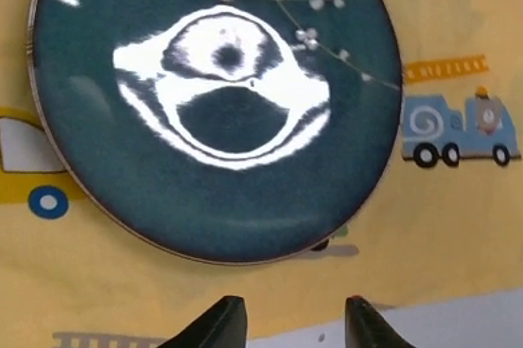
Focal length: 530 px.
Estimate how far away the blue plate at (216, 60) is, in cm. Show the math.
Physical size ~ 21.1 cm
Edges: (34, 92), (400, 92)
Size in pixels = 400 - 34 = 366 px
Distance = focal length * physical size / size in pixels = 530 * 21.1 / 366 = 30.6 cm
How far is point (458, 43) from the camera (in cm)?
38.3
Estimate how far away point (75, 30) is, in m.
0.263
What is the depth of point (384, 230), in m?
0.366
